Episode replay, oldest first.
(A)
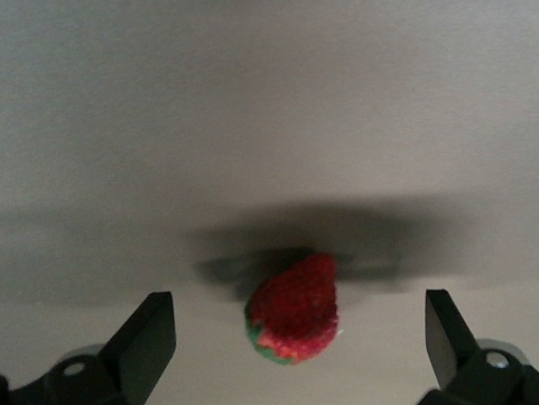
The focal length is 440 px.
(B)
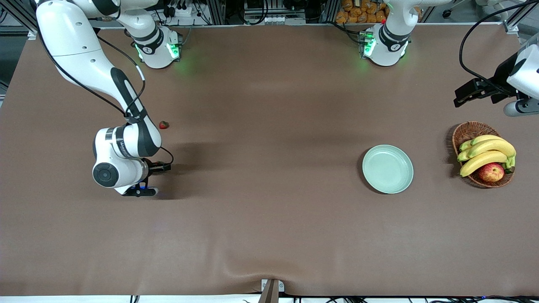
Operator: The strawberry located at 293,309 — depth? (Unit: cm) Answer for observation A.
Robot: I'd estimate 14.5 centimeters.
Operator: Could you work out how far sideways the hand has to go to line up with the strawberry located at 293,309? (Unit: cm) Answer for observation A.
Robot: About 0.1 centimeters left.
